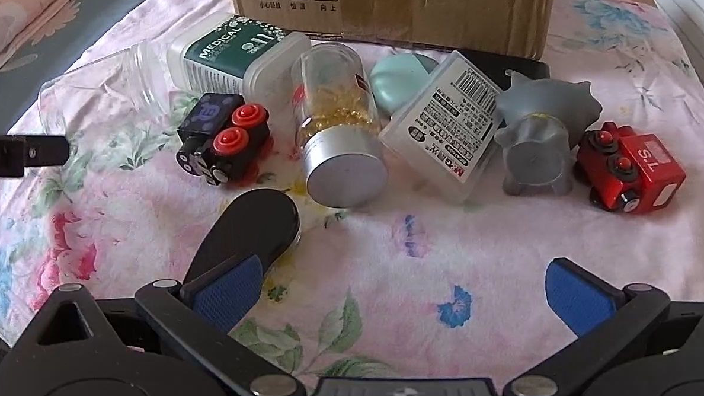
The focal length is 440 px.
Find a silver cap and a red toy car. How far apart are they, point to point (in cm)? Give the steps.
Silver cap: pixel (342, 163), depth ≈ 20.0 cm
Red toy car: pixel (629, 168), depth ≈ 20.9 cm
Offset across the image ≈ 14.4 cm
Depth offset = 20.9 - 20.0 = 0.9 cm
Total distance = √(offset across the image² + depth offset²) = √(14.4² + 0.9²) = 14.4 cm
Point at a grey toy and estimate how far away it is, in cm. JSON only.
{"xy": [546, 115], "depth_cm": 21.9}
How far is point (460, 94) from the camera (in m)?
0.253
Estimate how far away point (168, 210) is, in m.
0.220
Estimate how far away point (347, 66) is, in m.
0.239
